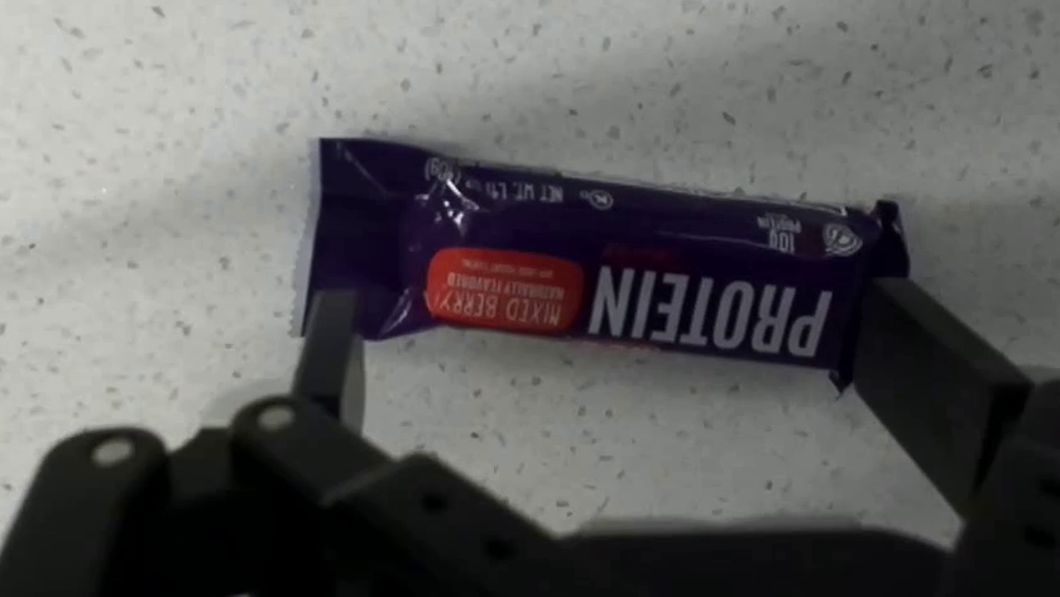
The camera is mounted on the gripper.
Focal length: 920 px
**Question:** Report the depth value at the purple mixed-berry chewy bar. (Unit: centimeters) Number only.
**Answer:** 20.9

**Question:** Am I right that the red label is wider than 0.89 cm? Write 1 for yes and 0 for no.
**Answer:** 1

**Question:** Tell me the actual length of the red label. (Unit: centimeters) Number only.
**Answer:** 3.6

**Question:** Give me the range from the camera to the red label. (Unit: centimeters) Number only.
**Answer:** 21.1

